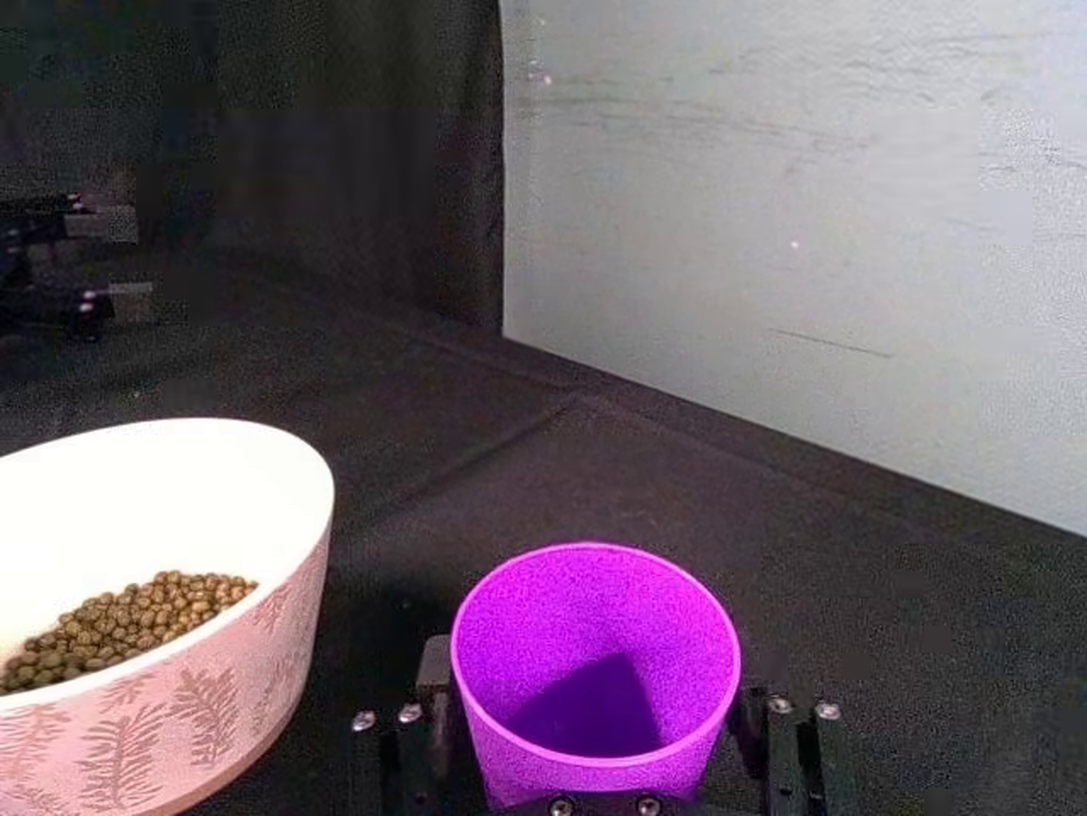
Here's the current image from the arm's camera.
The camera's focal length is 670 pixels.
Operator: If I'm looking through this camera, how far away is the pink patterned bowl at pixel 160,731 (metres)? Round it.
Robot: 0.16
